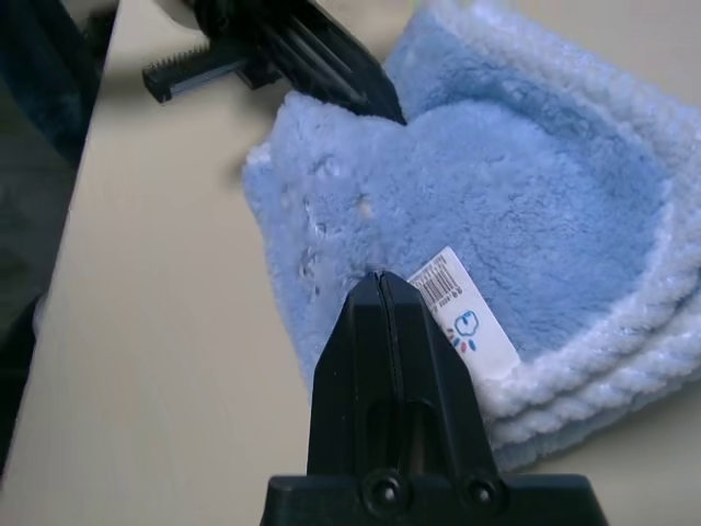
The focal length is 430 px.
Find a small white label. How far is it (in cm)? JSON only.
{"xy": [467, 311], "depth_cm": 12.2}
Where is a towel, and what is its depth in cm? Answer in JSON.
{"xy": [438, 175], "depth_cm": 15.4}
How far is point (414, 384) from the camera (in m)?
0.084
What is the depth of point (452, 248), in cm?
13.5
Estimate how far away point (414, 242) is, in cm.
14.1
